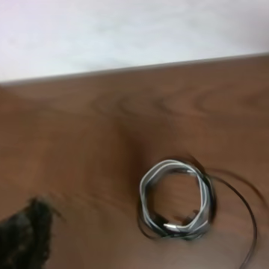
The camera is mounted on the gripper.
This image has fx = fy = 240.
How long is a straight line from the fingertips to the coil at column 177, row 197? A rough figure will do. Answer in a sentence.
The Euclidean distance from the gripper fingertips to the coil at column 177, row 197 is 385 millimeters.
